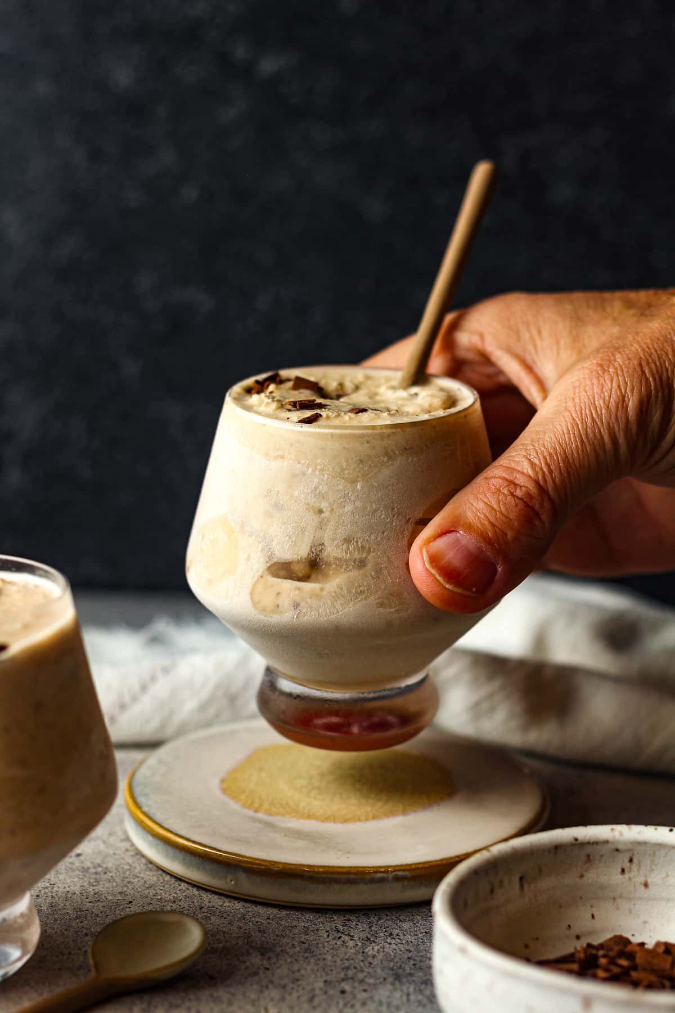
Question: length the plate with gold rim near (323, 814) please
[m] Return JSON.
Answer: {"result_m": 0.139}

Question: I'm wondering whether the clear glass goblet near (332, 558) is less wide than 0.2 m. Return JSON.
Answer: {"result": true}

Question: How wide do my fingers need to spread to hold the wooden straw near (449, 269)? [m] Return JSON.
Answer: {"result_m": 0.007}

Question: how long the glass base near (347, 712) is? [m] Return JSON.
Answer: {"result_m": 0.058}

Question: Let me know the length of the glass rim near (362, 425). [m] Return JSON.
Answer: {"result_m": 0.078}

